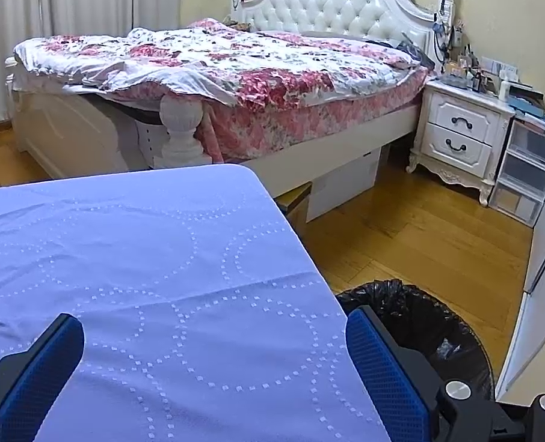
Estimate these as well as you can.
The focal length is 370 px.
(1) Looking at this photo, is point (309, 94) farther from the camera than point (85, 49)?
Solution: no
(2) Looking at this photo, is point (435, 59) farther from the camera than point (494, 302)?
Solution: yes
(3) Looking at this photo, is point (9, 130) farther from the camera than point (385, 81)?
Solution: yes
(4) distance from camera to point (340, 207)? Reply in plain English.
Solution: The depth is 1.6m.
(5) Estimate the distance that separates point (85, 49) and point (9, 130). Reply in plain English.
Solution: My estimate is 1.5m.
